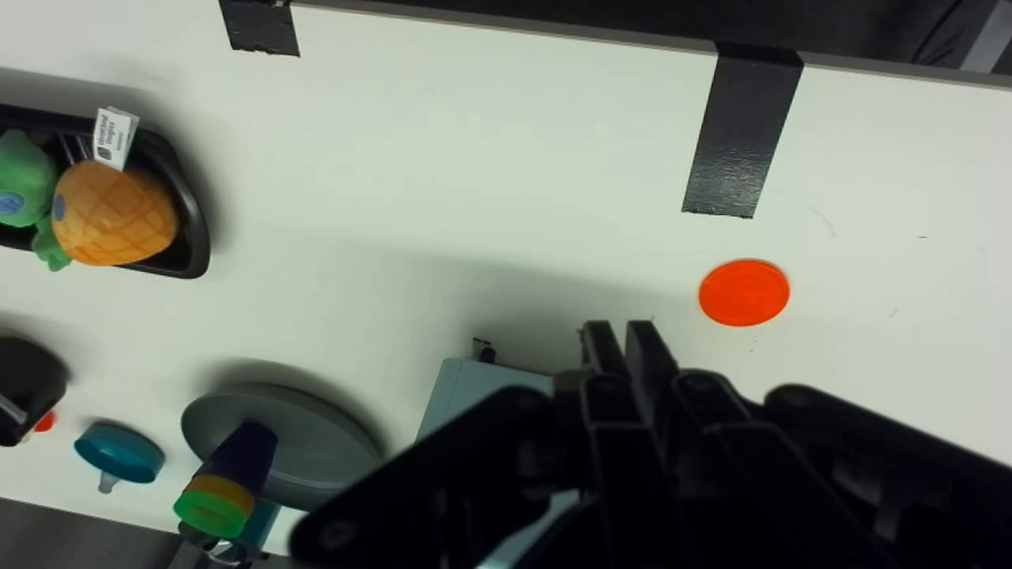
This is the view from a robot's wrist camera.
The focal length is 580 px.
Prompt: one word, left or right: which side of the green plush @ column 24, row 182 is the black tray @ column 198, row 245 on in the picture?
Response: Right

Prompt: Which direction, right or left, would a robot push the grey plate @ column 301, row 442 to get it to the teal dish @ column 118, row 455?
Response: Left

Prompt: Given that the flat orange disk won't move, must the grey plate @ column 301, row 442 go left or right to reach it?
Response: Right

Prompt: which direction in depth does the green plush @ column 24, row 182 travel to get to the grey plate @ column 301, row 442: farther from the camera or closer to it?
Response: Farther

